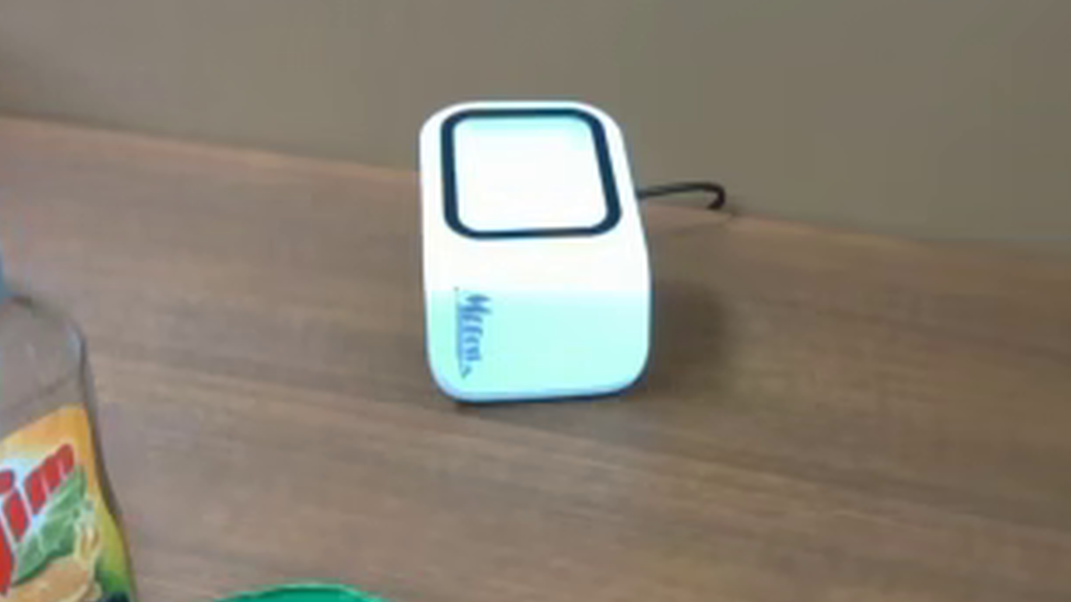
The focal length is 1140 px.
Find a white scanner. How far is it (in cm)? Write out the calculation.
Location: (537, 250)
Opposite edges: (423, 254), (644, 246)
Size in the image = sqrt((644 - 423)^2 + (254 - 246)^2) = 221 px
True size ≈ 8.7 cm
Distance from the camera = focal length * true size / size in the image = 1140 * 8.7 / 221 = 44.9 cm
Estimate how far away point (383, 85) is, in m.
0.661
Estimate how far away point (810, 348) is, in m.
0.512
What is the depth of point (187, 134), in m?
0.702
